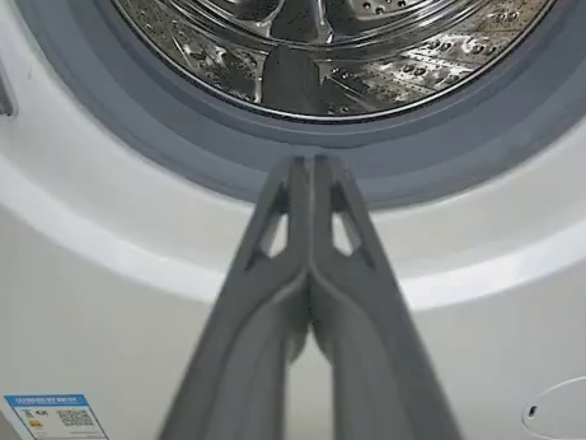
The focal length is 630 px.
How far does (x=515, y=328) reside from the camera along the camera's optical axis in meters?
0.458

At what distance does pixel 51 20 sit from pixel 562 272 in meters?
0.349

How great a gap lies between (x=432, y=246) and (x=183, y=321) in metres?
0.184

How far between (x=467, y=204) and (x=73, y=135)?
0.250 meters

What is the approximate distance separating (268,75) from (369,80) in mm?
76

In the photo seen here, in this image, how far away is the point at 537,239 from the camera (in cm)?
41.9

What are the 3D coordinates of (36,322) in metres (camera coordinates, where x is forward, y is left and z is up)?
(0.471, 0.186, -0.073)

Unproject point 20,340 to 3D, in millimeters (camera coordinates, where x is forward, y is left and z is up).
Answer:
(486, 203, -88)

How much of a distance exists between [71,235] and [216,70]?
0.152 m

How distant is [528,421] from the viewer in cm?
55.4

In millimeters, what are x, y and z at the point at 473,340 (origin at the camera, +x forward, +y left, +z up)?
(469, -133, -88)

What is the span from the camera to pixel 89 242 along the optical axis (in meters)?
0.421

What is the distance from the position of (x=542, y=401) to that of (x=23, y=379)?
42.3cm

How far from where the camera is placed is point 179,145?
0.379 m

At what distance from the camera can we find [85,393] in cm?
53.8

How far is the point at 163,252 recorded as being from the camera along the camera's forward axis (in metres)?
0.441

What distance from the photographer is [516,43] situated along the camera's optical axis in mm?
385

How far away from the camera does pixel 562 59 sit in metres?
0.345
